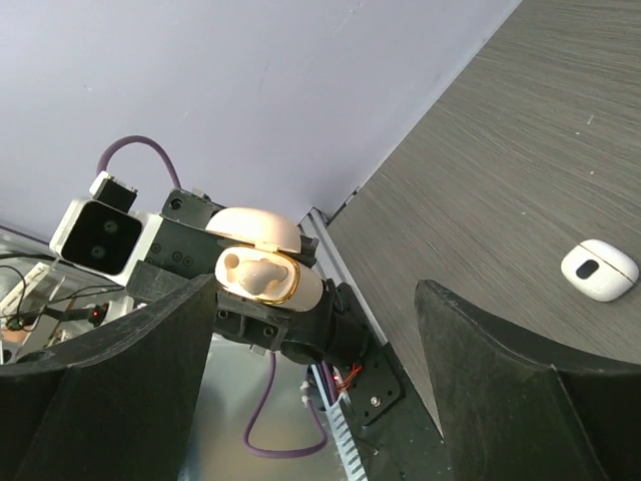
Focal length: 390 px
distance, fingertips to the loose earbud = 2.7 cm
